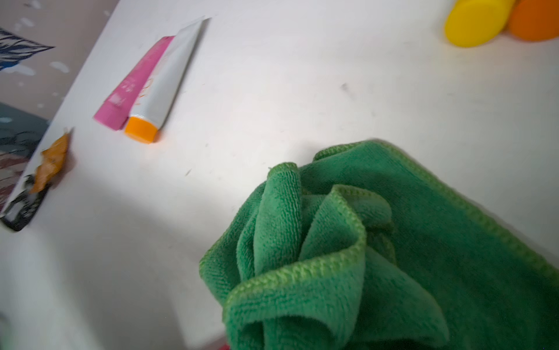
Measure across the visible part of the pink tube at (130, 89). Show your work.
Actual span ≈ 13.4 cm
Endpoints: (105, 125), (170, 36)
Span in pixels = √((170 - 105)² + (125 - 36)²) = 110 px
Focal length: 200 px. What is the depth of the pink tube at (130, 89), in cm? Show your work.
Distance from the camera = focal length × actual span / span in pixels = 200 × 13.4 / 110 = 24.4 cm
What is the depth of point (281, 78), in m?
0.16
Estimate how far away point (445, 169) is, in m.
0.10
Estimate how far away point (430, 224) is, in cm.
9.1
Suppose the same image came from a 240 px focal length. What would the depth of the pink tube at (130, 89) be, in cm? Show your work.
Distance from the camera = focal length × actual span / span in pixels = 240 × 13.4 / 110 = 29.2 cm
